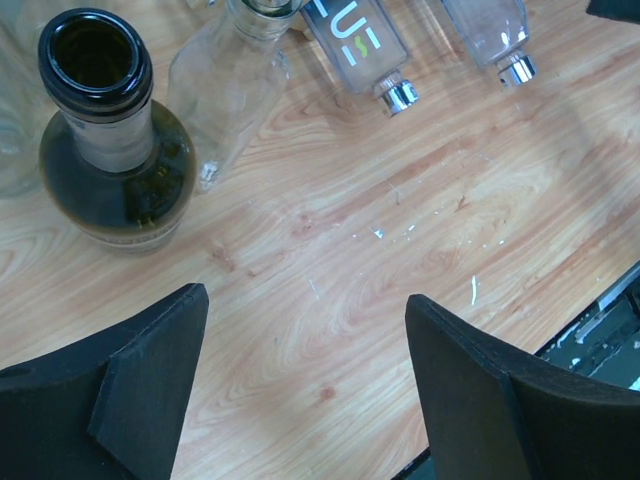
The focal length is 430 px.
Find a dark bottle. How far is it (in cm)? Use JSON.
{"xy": [117, 159], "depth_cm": 16.1}
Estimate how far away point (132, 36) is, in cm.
11.6
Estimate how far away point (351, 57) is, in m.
0.38
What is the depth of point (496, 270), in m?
0.51
